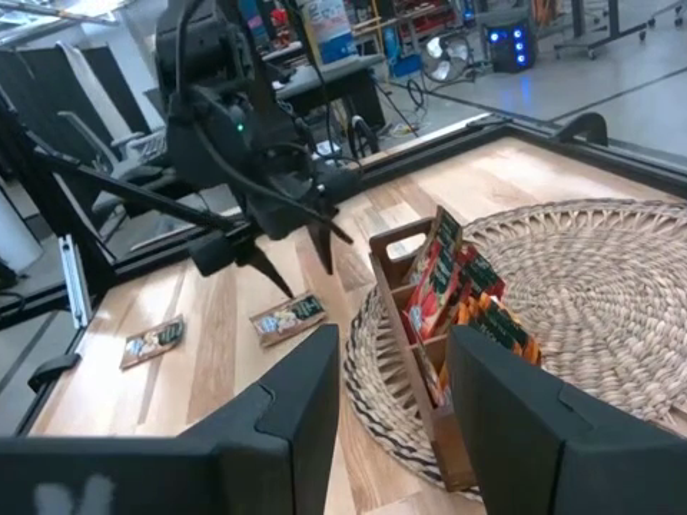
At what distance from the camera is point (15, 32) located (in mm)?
4027

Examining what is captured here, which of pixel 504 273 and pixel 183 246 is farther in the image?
pixel 183 246

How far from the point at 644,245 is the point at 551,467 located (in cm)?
43.3

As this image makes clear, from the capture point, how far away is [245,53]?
0.408 meters

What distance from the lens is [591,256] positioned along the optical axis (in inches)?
16.80

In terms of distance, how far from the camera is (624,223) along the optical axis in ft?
1.487

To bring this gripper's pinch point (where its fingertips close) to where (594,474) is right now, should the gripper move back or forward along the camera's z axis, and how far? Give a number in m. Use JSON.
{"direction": "back", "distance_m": 0.057}

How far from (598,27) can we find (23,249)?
18.326 ft

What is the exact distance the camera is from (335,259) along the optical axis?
1.964 ft

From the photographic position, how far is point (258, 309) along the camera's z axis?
55.3 centimetres

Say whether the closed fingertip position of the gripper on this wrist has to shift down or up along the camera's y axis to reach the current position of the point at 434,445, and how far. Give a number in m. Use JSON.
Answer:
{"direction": "down", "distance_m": 0.090}

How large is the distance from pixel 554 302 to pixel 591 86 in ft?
12.768

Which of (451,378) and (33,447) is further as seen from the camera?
(451,378)

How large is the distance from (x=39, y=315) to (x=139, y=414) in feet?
1.450

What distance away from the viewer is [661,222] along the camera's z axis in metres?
0.436

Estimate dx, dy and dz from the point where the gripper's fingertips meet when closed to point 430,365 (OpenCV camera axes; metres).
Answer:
(0.045, 0.052, 0.195)

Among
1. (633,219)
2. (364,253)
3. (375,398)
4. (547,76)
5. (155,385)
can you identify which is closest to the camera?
(375,398)

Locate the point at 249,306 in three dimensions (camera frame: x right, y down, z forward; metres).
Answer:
(-0.113, 0.060, 0.563)

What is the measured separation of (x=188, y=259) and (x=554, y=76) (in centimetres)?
430.8

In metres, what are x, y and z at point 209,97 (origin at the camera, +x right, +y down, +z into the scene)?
(-0.104, -0.124, 0.362)

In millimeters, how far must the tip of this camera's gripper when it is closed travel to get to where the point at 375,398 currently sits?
270

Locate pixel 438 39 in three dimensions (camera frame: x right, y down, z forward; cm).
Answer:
(104.7, -240.0, 508.8)

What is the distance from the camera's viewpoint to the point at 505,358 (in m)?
0.086

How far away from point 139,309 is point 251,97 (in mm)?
393

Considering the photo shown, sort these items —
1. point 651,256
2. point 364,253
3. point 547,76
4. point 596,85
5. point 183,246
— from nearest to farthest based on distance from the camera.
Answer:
point 651,256 → point 364,253 → point 183,246 → point 596,85 → point 547,76

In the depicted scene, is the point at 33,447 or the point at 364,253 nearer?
the point at 33,447

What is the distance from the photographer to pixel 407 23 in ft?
16.734
